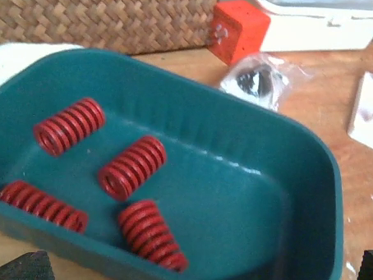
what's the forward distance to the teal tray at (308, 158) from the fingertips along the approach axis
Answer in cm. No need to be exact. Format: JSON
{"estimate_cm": 16}
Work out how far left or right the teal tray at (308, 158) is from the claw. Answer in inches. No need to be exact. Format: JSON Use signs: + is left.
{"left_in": -3}
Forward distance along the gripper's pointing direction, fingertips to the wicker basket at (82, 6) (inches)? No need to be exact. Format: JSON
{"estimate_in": 10}
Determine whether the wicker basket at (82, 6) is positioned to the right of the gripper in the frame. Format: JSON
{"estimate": false}
